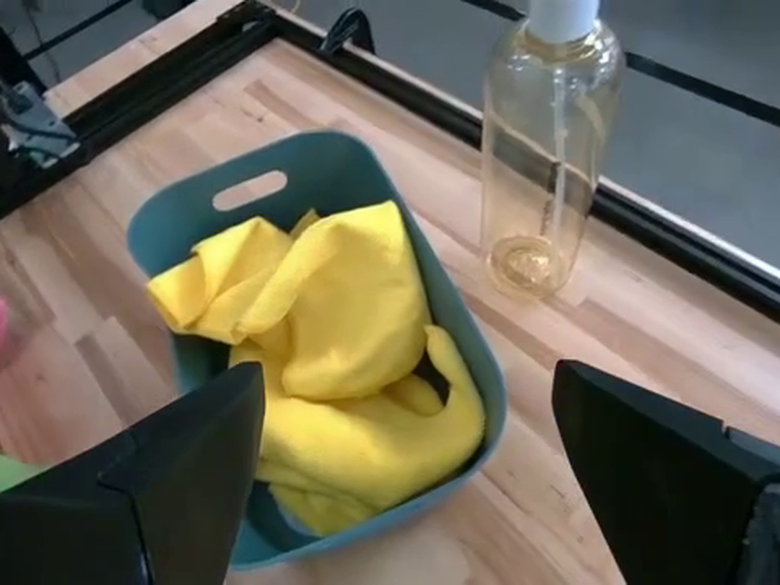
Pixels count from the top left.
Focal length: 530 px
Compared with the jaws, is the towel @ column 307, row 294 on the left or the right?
left
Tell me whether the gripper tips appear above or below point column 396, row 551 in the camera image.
above
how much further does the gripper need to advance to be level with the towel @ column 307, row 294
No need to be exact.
about 21 cm
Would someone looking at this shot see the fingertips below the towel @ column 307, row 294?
yes
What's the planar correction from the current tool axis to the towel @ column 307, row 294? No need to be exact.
5 cm left; 6 cm down
